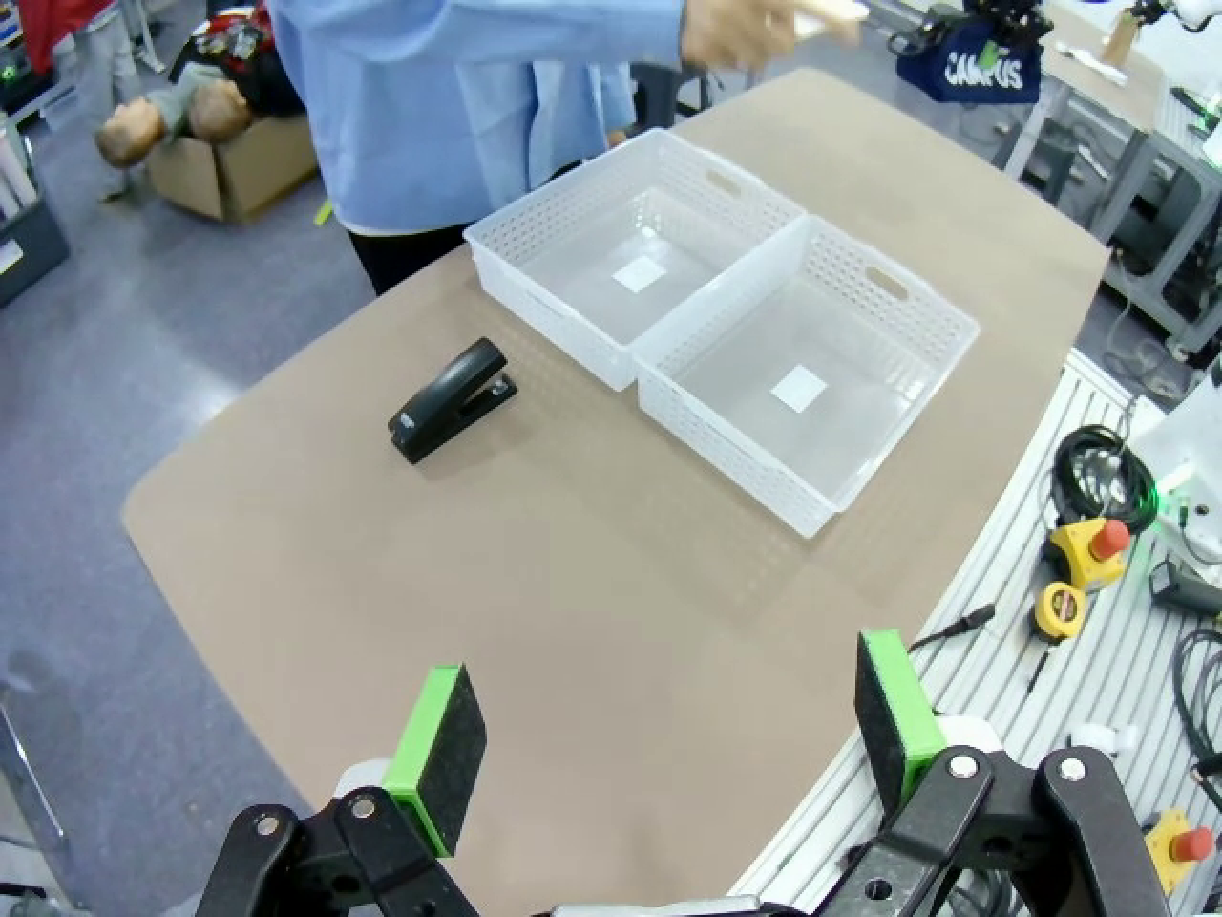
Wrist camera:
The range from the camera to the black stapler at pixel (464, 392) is 565 millimetres.
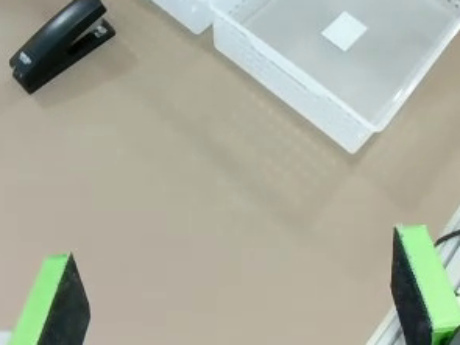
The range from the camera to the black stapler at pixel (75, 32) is 568 millimetres.
